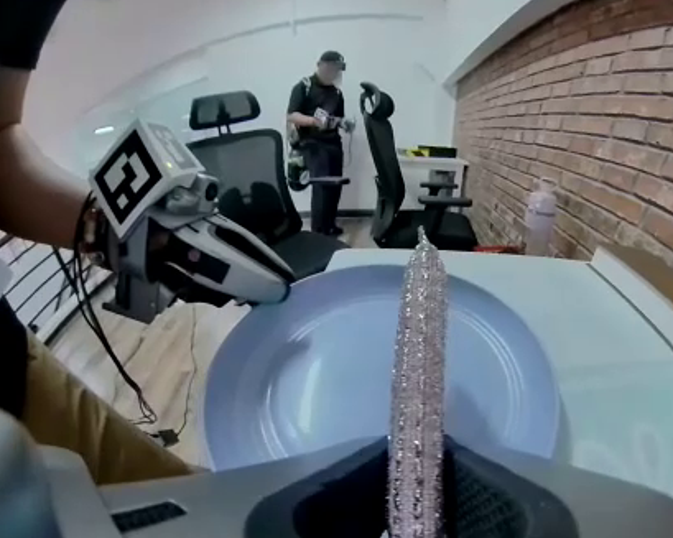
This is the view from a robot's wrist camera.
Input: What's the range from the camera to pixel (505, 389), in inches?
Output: ~5.4 inches
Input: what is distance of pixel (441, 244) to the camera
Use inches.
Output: ~47.9 inches
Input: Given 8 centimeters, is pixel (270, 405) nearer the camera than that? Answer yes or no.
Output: no
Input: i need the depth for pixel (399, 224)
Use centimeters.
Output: ~139.9 centimeters
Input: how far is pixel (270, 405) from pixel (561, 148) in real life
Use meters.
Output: ~0.984 meters
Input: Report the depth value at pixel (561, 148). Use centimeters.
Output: ~56.7 centimeters
